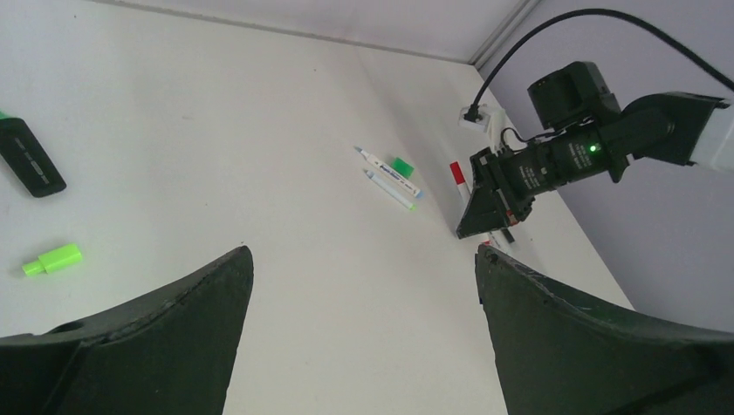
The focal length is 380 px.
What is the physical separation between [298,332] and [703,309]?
0.694m

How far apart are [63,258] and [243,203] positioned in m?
0.158

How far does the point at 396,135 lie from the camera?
588 mm

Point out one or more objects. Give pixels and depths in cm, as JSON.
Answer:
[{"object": "black marker", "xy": [27, 155], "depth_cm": 31.2}, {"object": "dark green cap", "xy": [401, 165], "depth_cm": 53.8}, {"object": "bright green cap", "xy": [51, 258], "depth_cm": 28.8}]

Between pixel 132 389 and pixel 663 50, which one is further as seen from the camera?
pixel 663 50

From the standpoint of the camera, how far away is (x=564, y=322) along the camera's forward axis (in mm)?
82

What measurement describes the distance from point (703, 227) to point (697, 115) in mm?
399

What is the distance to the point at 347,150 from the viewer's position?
1.693 ft

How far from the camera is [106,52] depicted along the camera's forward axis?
1.366ft

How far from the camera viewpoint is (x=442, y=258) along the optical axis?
497mm

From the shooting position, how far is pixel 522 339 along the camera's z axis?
0.343ft

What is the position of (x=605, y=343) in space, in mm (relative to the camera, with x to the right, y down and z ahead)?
(44, 25, 68)

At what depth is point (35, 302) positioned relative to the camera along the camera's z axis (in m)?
0.276

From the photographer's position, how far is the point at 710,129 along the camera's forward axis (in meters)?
0.329

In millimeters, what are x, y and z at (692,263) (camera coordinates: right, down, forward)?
(556, 96, 632)

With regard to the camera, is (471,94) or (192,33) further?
(471,94)

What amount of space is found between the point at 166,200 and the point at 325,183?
7.09 inches
